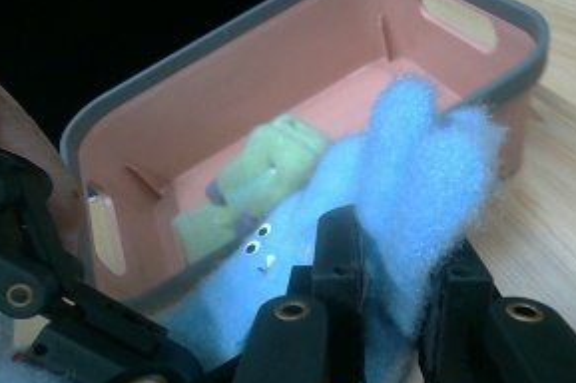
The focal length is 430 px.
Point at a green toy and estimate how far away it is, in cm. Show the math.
Location: (268, 170)
Endpoints: (187, 258), (307, 125)
Apparent span = sqrt((307 - 187)**2 + (258 - 125)**2) = 179 px
Real span ~ 13.0 cm
Depth = focal length * real span / apparent span = 430 * 13.0 / 179 = 31.2 cm
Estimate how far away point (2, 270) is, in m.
0.07
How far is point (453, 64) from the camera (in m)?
0.30
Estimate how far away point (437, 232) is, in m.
0.09
